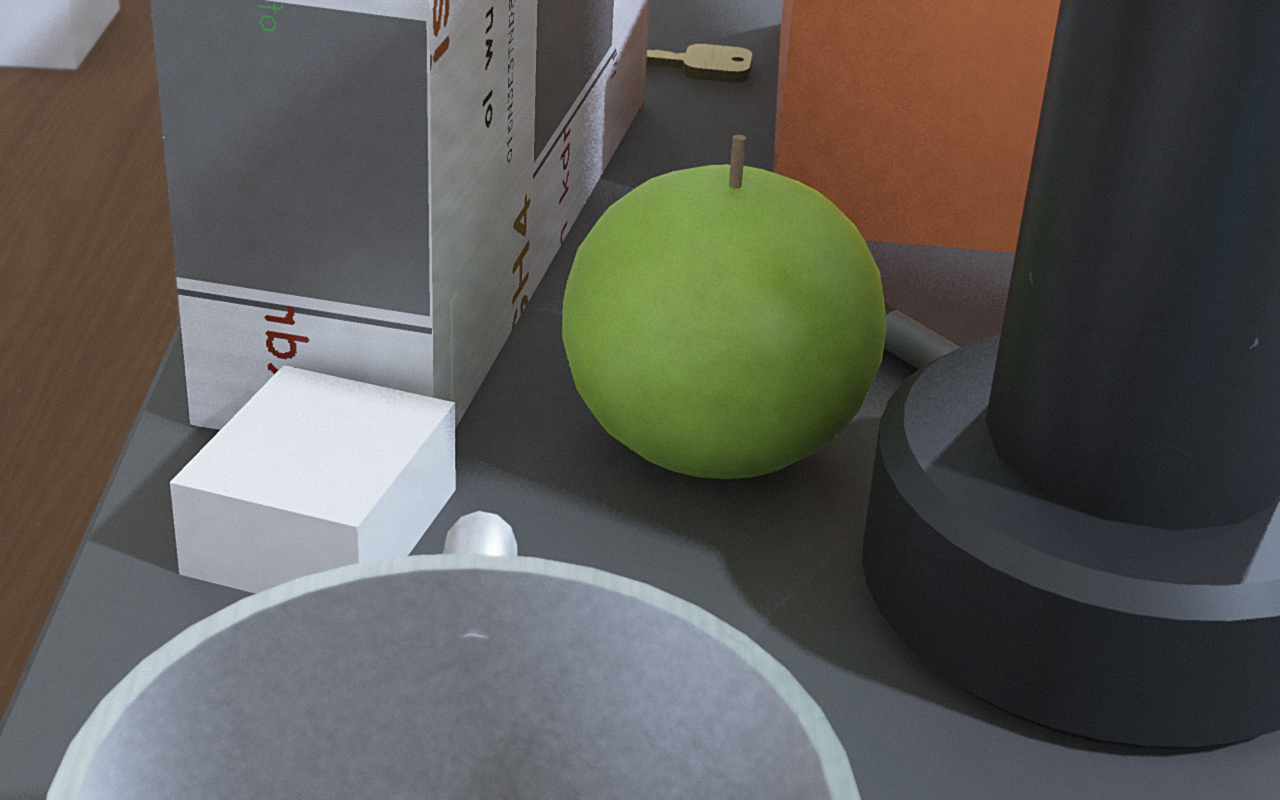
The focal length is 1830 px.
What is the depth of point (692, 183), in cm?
35.6
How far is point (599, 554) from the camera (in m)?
0.351
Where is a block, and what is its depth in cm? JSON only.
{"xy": [313, 481], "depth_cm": 33.1}
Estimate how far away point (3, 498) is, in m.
1.478
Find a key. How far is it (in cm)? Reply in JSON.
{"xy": [707, 62], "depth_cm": 56.0}
